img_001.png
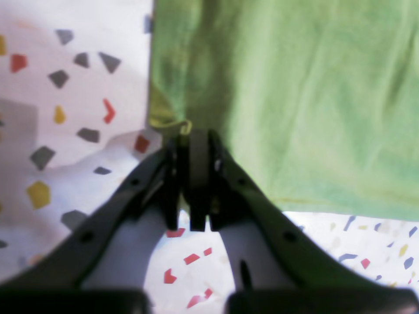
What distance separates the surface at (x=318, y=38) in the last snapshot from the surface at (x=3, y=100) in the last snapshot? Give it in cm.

About 16.6 cm, straight-line.

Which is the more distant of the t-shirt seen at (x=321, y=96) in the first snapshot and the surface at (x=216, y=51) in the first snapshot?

The farther one is the t-shirt seen at (x=321, y=96) in the first snapshot.

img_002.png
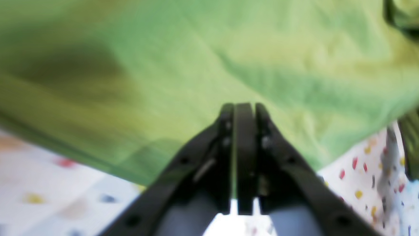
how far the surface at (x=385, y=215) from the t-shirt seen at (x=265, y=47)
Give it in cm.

Somewhere around 22.5 cm.

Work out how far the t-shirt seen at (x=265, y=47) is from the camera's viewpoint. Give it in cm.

The camera is 19.1 cm from the t-shirt seen at (x=265, y=47).

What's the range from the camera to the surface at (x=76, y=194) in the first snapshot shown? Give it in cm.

12.2 cm from the camera.

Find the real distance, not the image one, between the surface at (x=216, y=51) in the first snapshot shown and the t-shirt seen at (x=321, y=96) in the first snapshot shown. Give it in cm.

Roughly 7.1 cm.

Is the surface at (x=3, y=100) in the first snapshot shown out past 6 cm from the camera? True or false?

true

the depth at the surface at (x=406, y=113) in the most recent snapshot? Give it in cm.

24.9 cm.

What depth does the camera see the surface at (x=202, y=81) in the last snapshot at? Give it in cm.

Roughly 17.1 cm from the viewpoint.

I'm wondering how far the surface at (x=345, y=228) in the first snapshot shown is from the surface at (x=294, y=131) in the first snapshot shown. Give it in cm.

Looks like 11.6 cm.

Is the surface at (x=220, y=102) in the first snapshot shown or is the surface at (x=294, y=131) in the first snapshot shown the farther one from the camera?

The more distant is the surface at (x=294, y=131) in the first snapshot shown.

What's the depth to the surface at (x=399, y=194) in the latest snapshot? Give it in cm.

It's about 26.6 cm away.

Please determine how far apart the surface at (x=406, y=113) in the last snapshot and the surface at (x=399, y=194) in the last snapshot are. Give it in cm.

About 9.4 cm apart.

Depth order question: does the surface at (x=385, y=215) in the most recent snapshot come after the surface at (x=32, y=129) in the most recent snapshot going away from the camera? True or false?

true

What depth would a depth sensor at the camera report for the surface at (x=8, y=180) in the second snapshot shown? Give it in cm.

12.4 cm, roughly.

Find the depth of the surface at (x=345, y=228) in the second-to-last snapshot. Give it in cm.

That's 21.0 cm.

